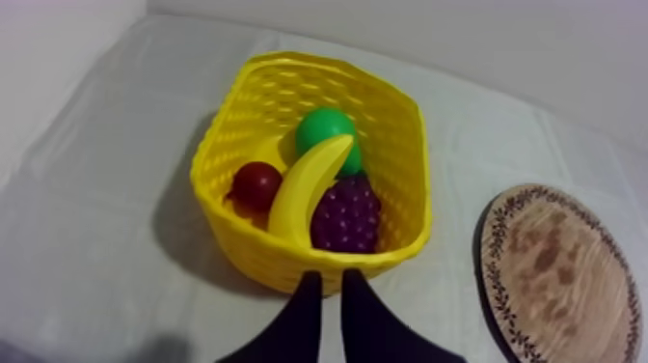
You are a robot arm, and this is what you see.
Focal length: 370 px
From where the picture was taken, pixel (269, 311) is about 315 millimeters away.
Along the camera's viewing axis, the banana at (307, 188) is 331 millimeters out.
The distance from the small red fruit at (256, 183) to pixel (269, 311) is 118 millimeters.
